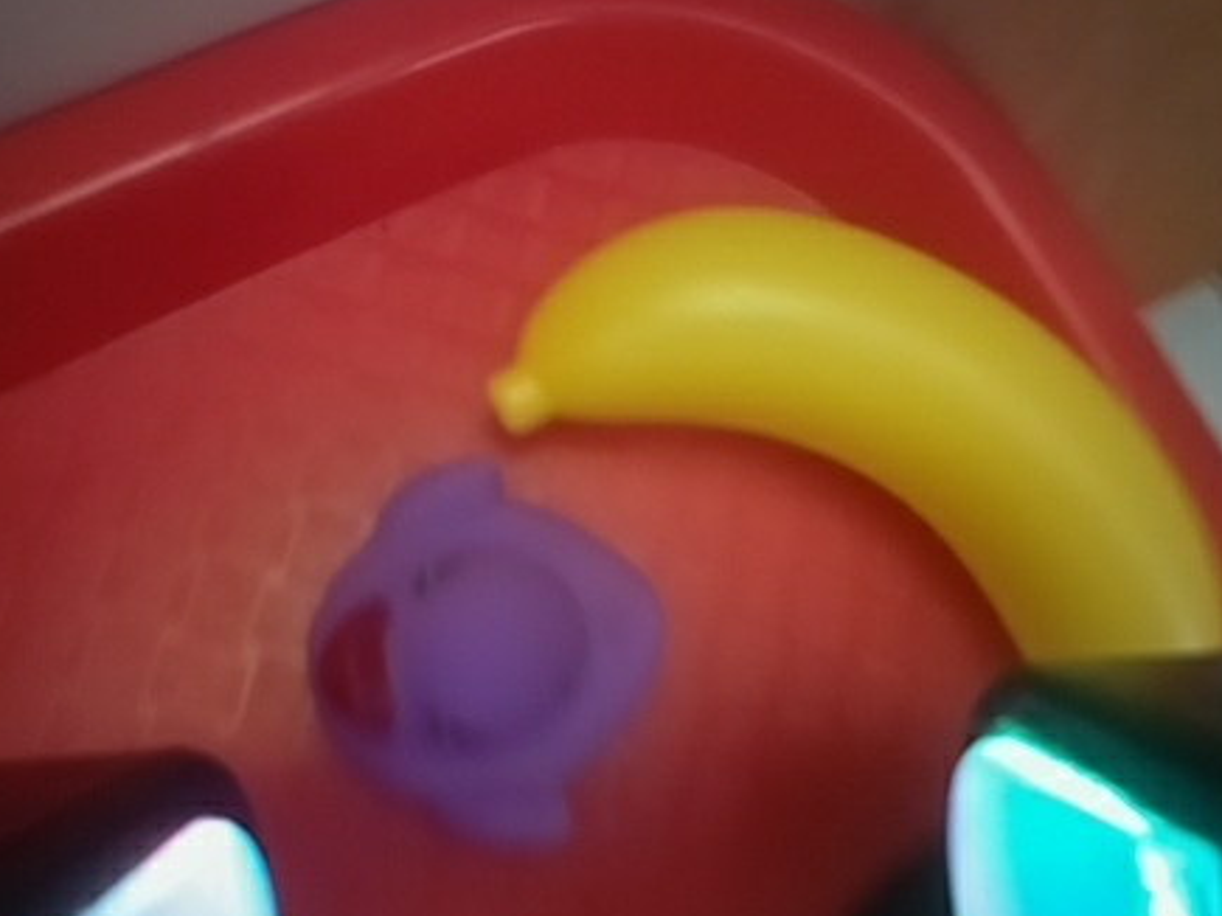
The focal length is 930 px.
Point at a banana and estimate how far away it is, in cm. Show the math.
Location: (802, 330)
Opposite edges: (564, 276), (1218, 562)
Size in the image = √((1218 − 564)² + (562 − 276)²) = 714 px
True size ≈ 7.7 cm
Distance = focal length × true size ÷ size in the image = 930 × 7.7 ÷ 714 = 10.0 cm
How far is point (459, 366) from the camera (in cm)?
10.8
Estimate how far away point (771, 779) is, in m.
0.104
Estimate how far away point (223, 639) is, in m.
0.095
